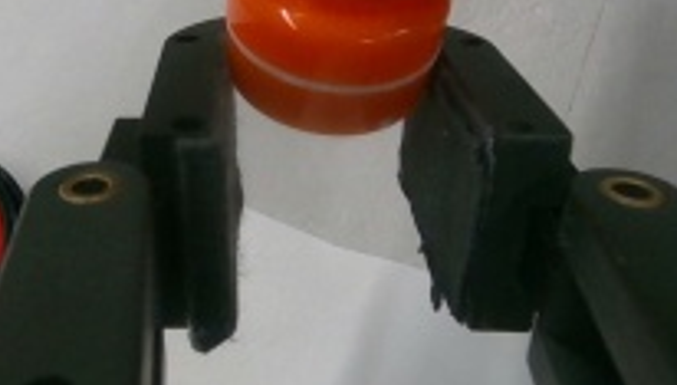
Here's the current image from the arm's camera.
Pixel x=70, y=64 farther than pixel x=599, y=366 by? Measure in centimetres. Return JSON.
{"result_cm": 12.3}
What's the z-distance of pixel x=208, y=383 from the camera? Measure in centimetres. Return JSON.
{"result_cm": 15.9}
Depth reading at pixel x=386, y=18? Measure in centimetres. Return JSON.
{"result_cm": 8.4}
Find the depth of pixel x=609, y=324. Measure in centimetres. Return JSON.
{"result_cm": 7.5}
Are the camera and pixel x=297, y=143 separated by more than 25 centimeters? Return JSON.
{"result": false}
Can you tell how far pixel x=67, y=41 is from the camera? Measure in centimetres. Return JSON.
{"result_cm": 21.1}
